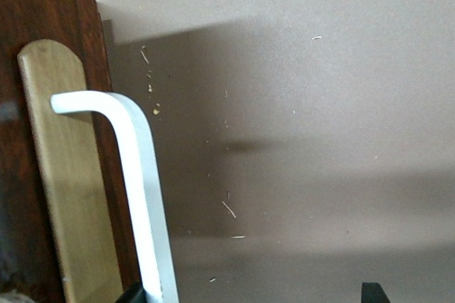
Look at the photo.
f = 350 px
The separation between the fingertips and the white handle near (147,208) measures 7 cm.
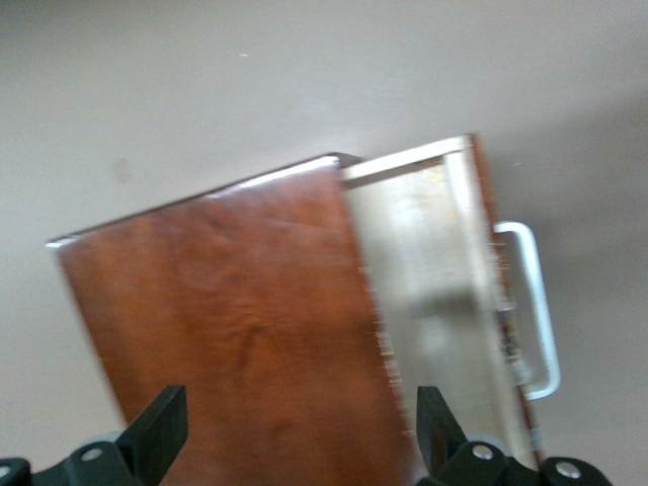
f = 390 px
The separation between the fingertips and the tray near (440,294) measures 25 cm.
